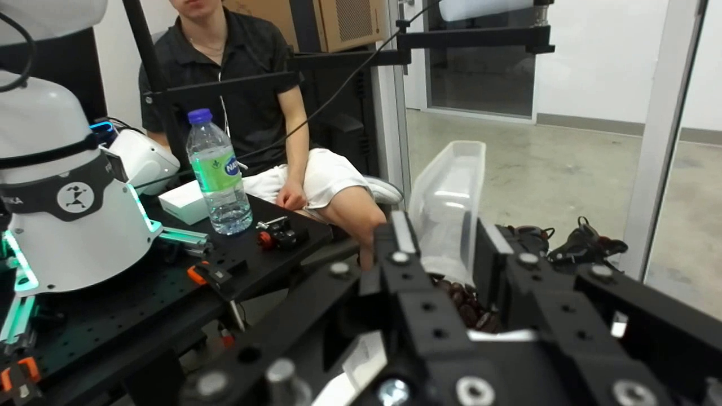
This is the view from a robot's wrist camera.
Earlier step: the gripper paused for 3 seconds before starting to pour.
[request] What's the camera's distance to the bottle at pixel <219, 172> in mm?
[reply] approximately 670mm
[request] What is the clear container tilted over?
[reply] It is tilted over a pile of small dark brown items.
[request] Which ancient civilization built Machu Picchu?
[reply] Machu Picchu was built by the Inca civilization.
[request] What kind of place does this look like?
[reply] It looks like an indoor lab or workshop with robot equipment and a smooth concrete-like floor.
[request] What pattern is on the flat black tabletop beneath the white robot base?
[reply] A grid of small holes
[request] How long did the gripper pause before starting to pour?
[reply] 3 seconds
